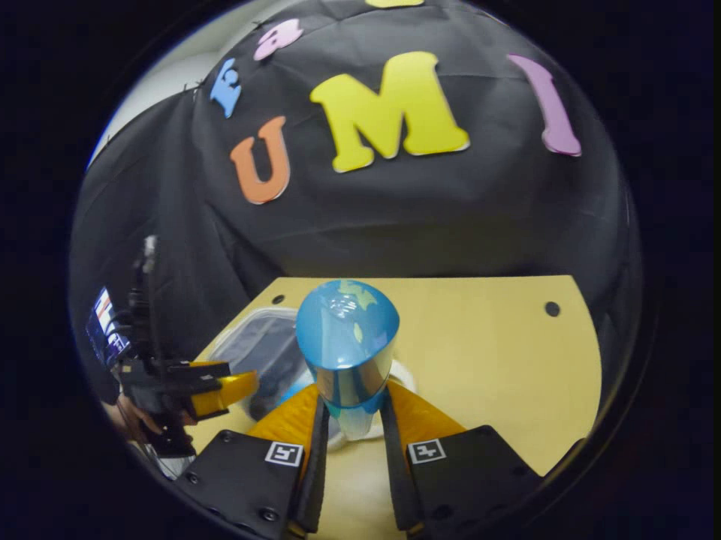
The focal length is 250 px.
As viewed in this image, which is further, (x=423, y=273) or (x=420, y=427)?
(x=423, y=273)

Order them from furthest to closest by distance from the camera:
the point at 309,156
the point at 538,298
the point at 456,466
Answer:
the point at 309,156 > the point at 538,298 > the point at 456,466

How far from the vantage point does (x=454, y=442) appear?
6.0 centimetres

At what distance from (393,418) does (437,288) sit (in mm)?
611

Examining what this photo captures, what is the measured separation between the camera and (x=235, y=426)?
1.228ft

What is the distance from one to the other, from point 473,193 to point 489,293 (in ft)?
0.97

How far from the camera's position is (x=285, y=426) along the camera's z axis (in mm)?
79

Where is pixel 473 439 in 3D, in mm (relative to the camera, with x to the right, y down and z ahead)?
(41, 66, 60)

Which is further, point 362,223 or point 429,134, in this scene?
point 362,223

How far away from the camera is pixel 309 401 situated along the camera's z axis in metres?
0.10

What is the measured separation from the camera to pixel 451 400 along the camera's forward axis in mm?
356

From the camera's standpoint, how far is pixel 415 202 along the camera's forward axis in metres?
0.64

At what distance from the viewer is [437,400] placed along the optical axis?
36.4cm

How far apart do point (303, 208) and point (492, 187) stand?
56.6 cm

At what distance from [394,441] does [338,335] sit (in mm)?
55

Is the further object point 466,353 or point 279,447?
point 466,353

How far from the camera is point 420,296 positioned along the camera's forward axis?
0.66 m

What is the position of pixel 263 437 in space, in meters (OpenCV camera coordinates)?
(-0.038, 0.074, 0.069)

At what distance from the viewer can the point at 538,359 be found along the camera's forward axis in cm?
35.7

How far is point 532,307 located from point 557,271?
232 millimetres

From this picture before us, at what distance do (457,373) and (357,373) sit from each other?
0.43 metres

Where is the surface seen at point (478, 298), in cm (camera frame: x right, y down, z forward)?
(30.2, 7.5, 57.9)

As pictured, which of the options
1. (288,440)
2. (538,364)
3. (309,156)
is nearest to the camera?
(288,440)
